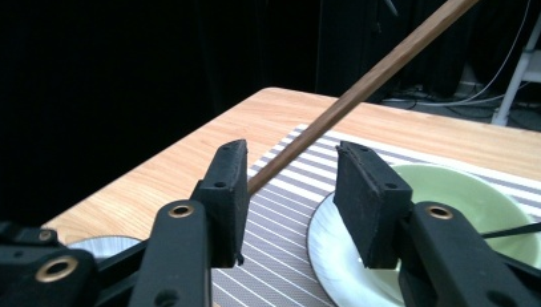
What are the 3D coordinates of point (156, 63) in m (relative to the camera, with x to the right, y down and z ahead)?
(-0.444, -0.352, 1.118)

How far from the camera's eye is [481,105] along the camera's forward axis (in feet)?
5.667

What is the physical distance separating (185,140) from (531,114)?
1928 mm

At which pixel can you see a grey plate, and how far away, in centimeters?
(101, 243), 23.9 centimeters

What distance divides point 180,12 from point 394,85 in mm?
1425

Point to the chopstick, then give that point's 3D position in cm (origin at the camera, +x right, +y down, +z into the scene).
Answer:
(360, 96), at (3.8, -2.4, 12.3)

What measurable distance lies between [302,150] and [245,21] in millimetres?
1370

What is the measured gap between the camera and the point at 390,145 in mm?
409

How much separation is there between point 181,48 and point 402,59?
121.5 centimetres

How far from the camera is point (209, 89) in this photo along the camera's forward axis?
1366 mm

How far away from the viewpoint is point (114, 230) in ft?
1.070

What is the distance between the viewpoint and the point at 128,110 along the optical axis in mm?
1079

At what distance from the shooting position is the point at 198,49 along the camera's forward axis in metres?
1.254

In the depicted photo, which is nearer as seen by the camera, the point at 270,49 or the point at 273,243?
the point at 273,243

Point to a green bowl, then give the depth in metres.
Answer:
(468,201), 0.235 metres

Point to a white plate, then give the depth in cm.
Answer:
(327, 255), 25.4 cm

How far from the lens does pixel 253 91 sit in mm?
1541

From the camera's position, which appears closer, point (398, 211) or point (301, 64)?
point (398, 211)

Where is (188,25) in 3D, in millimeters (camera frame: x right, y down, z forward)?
(-337, -522, 1177)

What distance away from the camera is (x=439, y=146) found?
396mm

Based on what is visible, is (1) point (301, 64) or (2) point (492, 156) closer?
(2) point (492, 156)
